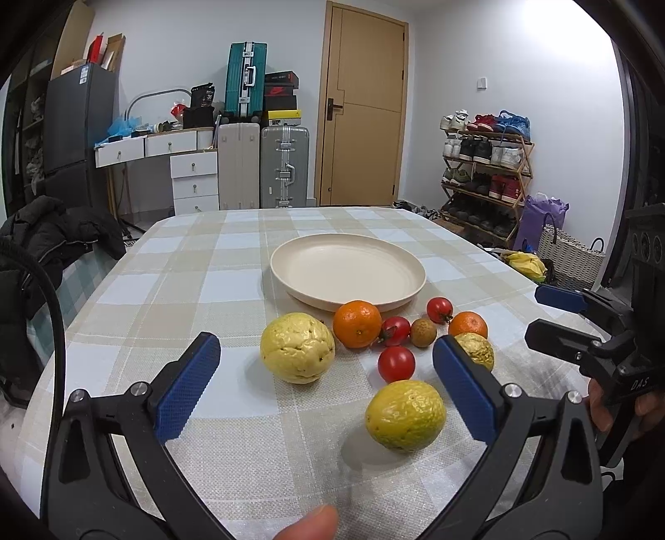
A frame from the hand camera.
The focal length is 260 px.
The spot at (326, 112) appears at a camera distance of 90.2in.
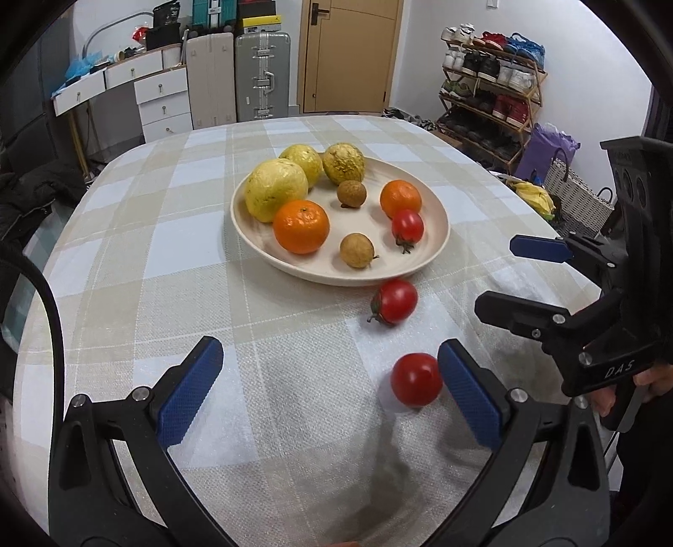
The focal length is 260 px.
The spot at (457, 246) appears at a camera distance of 10.0in.
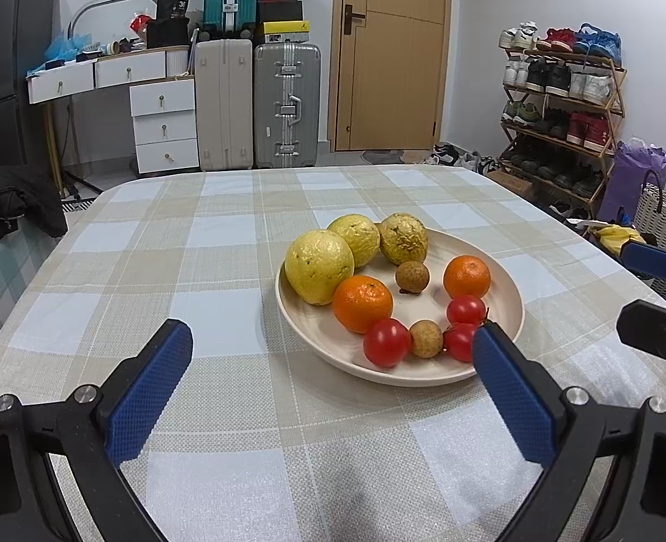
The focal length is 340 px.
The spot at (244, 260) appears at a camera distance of 13.0in.
